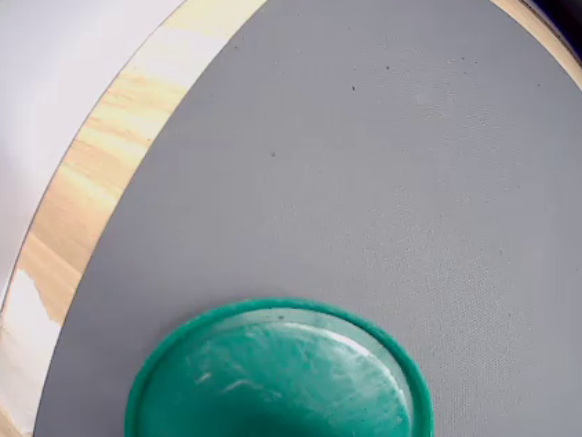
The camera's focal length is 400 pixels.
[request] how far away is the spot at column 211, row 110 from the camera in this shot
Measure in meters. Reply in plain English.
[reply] From the viewpoint of this photo, the spot at column 211, row 110 is 0.111m away.
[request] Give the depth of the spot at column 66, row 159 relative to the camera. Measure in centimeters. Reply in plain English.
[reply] The spot at column 66, row 159 lies at roughly 11.3cm from the camera.
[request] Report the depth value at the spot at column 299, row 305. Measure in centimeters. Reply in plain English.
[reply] The spot at column 299, row 305 lies at roughly 9.5cm from the camera.
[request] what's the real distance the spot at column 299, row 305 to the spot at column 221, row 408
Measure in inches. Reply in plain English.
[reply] The actual distance between the spot at column 299, row 305 and the spot at column 221, row 408 is close to 1.4in.
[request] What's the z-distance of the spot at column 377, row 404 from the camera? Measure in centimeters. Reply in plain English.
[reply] The camera is separated from the spot at column 377, row 404 by 9.0cm.
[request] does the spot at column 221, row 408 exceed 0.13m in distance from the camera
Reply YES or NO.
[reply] NO
